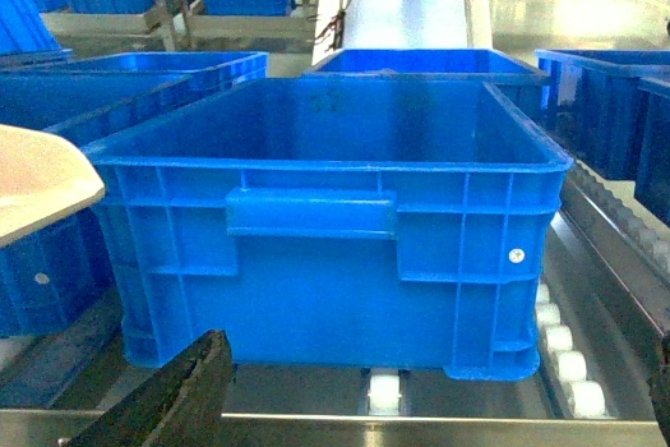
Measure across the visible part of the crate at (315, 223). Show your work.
True size ~ 28.9 cm
Endpoints: (98, 214), (544, 233)
Apparent size = sqrt((544 - 98)**2 + (233 - 214)**2) = 446 px
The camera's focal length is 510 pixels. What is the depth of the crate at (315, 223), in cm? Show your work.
Distance from the camera = focal length * true size / apparent size = 510 * 28.9 / 446 = 33.0 cm
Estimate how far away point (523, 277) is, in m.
0.332
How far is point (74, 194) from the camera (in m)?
0.273
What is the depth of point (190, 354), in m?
0.088
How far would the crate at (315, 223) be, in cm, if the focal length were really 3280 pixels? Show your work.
Distance from the camera = focal length * true size / apparent size = 3280 * 28.9 / 446 = 212.5 cm
